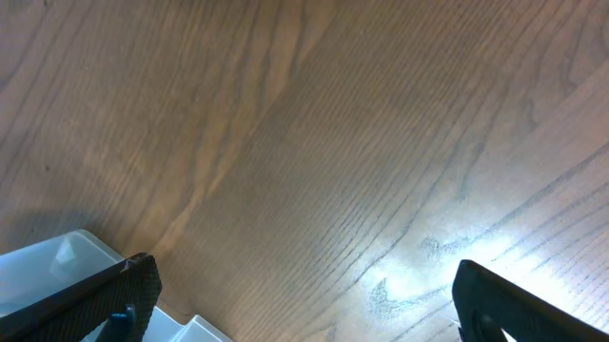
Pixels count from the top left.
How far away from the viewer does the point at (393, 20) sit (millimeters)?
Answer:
Somewhere near 240 millimeters.
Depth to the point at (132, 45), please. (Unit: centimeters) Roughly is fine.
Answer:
Somewhere near 29 centimeters.
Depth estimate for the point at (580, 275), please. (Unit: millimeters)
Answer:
The camera is 255 millimeters from the point at (580, 275).
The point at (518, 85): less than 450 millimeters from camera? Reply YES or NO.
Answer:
YES
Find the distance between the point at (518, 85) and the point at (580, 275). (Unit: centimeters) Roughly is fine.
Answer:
Best guess: 17 centimeters.
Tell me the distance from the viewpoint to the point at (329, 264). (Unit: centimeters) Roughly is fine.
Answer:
That's 30 centimeters.
